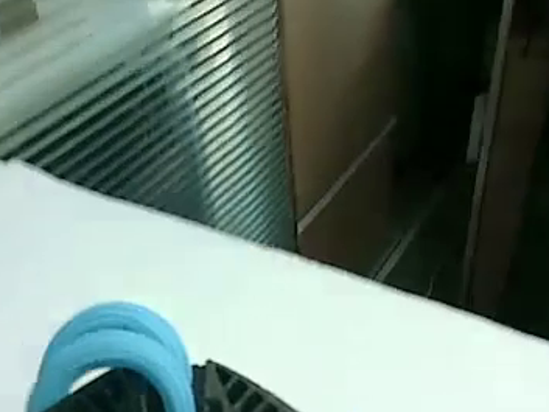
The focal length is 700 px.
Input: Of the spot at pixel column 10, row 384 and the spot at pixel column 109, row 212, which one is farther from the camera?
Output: spot at pixel column 109, row 212
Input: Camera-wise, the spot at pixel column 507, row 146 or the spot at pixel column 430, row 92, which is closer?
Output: spot at pixel column 507, row 146
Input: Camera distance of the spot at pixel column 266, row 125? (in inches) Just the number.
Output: 49.8
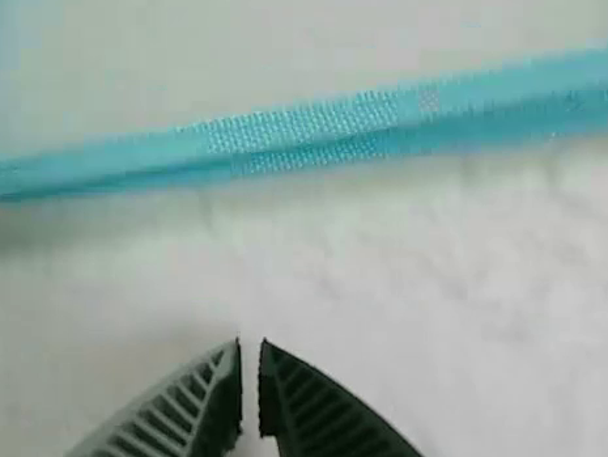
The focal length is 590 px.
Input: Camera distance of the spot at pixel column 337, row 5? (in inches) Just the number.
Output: 6.7
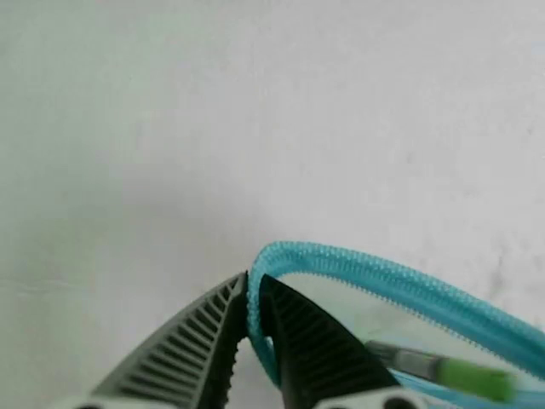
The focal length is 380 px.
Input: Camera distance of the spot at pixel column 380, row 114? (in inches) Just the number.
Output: 11.3
